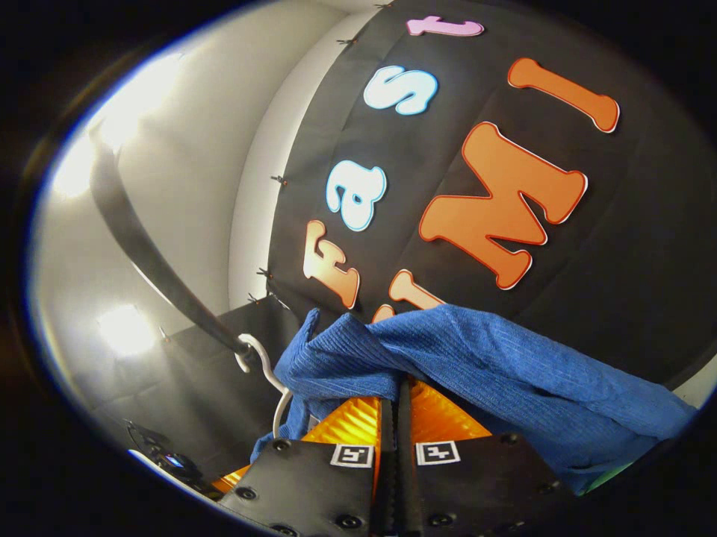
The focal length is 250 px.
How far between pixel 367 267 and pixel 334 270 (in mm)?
141

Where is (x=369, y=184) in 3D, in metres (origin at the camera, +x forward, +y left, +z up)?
(0.715, -0.028, 0.301)

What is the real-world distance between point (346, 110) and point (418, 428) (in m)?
0.978

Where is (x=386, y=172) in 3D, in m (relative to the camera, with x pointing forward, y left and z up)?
(0.668, -0.077, 0.330)

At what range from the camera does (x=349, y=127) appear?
0.715 m

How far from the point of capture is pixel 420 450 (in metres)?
0.059

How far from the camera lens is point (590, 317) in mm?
406

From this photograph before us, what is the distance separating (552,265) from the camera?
0.446m

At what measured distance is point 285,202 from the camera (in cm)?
100.2

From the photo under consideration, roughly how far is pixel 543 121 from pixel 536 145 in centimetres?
8.8

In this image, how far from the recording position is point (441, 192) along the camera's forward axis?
22.65 inches

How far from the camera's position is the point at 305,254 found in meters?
0.951

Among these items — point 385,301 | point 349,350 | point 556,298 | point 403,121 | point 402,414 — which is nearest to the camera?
point 402,414

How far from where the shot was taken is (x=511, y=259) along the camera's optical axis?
1.677 feet

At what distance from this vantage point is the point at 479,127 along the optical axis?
44.7 centimetres

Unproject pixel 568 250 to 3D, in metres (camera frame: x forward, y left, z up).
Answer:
(0.407, -0.496, 0.053)

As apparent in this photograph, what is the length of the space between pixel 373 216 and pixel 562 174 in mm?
562

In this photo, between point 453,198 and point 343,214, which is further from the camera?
point 343,214

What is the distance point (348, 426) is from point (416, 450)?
36 mm

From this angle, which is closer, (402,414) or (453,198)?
(402,414)

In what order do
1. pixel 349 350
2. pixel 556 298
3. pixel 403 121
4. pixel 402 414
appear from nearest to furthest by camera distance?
pixel 402 414 → pixel 349 350 → pixel 556 298 → pixel 403 121

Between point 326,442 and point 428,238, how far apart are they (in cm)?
62.7

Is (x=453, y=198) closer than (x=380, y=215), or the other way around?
(x=453, y=198)
